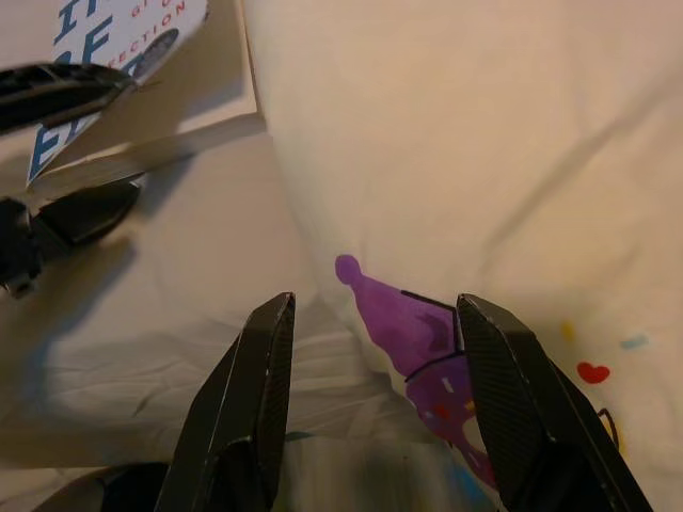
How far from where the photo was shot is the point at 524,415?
76mm

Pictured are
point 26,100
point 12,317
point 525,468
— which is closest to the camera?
point 525,468

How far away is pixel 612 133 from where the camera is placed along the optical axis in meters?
0.13

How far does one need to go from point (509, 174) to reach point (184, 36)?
17.4 cm

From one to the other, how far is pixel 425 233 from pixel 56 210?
7.56 inches

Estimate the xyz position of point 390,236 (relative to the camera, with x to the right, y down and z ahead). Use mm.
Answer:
(17, -6, 150)

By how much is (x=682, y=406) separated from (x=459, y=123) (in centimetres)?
10.9

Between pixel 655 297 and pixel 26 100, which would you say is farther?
pixel 26 100

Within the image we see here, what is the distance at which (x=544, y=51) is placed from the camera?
148 mm

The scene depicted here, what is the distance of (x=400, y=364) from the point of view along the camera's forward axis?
156mm

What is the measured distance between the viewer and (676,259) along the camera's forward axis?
0.12m

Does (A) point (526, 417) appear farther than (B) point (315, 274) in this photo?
No

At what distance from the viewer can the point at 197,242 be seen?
208mm

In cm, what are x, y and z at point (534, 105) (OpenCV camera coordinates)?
(6.4, -4.9, 14.2)

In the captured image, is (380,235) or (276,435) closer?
(276,435)

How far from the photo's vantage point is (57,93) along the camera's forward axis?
0.18 m

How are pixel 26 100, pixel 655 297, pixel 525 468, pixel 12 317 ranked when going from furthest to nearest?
pixel 12 317, pixel 26 100, pixel 655 297, pixel 525 468

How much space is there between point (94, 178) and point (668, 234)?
262mm

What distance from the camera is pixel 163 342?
20.7 cm

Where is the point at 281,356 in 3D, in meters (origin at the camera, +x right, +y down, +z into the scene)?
(-0.013, 0.022, 0.090)

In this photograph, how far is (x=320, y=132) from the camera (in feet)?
0.56

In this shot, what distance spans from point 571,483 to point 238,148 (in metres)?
0.20

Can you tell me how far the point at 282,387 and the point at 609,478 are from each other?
5.7 cm
